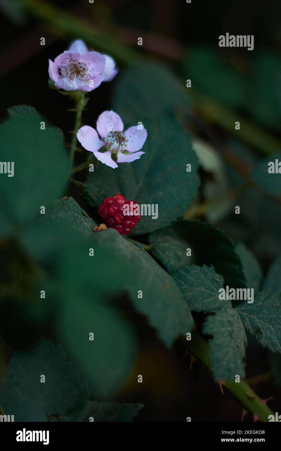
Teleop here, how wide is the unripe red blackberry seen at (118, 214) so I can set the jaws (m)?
0.016 metres.
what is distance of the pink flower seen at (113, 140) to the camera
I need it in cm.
24.8 centimetres.
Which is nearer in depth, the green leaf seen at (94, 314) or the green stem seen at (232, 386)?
The green leaf.
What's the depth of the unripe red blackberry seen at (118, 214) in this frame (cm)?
24.4 centimetres.
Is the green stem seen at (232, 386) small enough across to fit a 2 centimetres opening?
Yes.
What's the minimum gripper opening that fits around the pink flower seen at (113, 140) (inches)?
1.1 inches.
